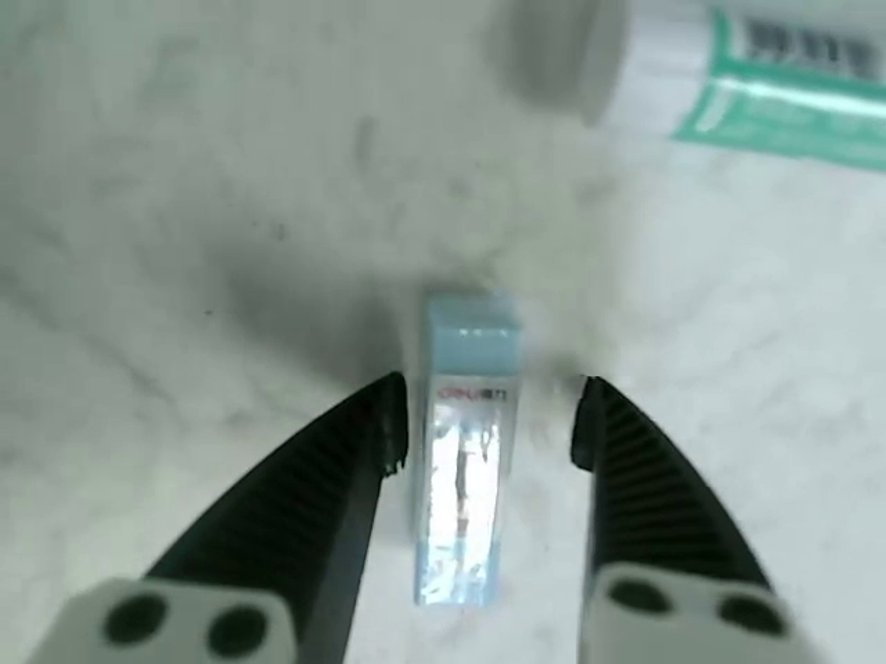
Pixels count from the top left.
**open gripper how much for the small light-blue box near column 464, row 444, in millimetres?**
about 18 mm

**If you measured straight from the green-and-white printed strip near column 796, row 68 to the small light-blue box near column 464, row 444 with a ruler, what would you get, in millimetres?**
about 88 mm

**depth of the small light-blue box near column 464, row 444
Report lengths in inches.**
about 4.8 in

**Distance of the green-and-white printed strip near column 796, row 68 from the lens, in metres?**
about 0.104 m

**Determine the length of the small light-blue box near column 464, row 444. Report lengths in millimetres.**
about 67 mm

